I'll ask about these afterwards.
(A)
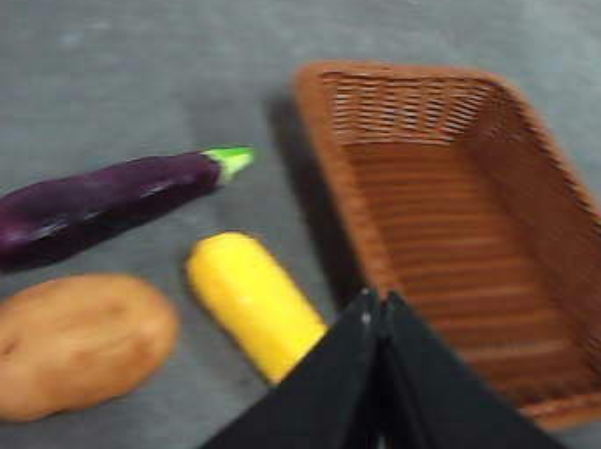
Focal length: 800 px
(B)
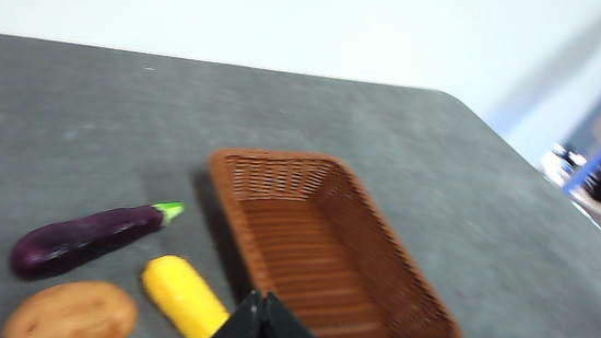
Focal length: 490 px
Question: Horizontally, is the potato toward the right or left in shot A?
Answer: left

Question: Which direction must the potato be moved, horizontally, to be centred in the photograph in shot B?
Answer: right

